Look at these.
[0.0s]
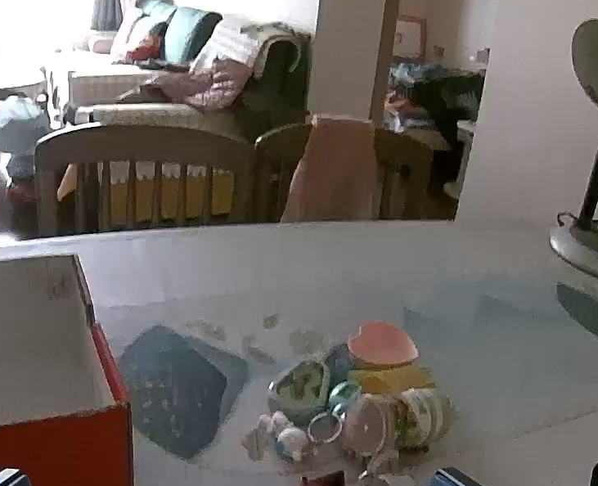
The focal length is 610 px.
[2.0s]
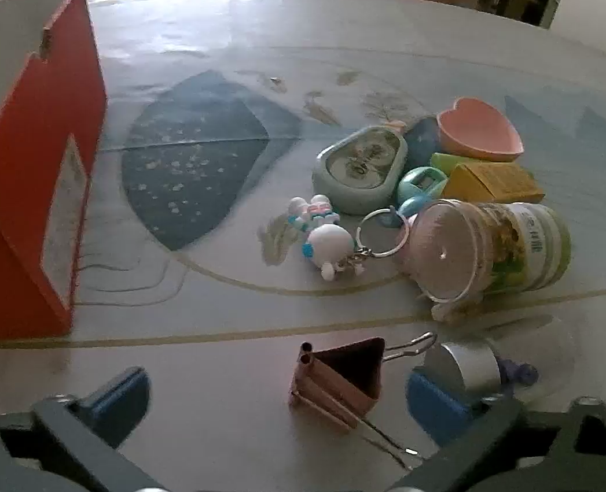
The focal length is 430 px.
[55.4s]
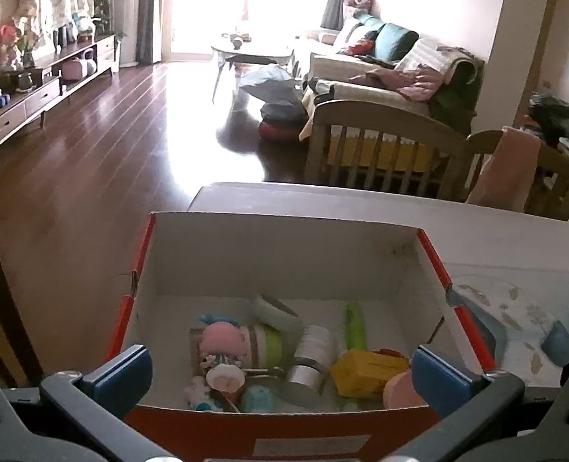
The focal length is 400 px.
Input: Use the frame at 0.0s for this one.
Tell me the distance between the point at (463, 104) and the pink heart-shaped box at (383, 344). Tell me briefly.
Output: Just about 3.51 metres.
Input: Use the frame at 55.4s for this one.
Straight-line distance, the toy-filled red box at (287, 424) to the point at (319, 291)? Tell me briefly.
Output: About 0.23 metres apart.
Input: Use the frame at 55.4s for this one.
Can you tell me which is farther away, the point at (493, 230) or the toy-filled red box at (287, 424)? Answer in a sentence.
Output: The point at (493, 230) is further away.
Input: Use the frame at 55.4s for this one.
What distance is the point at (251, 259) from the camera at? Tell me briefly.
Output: Close to 0.42 metres.
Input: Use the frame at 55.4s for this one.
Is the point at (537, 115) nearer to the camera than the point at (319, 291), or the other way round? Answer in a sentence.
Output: Pretty sure it's the point at (319, 291).
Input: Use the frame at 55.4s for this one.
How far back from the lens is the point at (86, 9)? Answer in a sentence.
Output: I'd estimate 3.21 metres.
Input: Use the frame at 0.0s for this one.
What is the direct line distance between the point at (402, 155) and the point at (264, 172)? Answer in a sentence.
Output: It comes to 0.36 metres.
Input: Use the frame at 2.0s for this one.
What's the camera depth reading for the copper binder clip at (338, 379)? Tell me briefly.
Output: Around 0.15 metres.
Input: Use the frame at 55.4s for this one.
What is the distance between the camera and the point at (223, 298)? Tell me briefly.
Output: Approximately 0.45 metres.
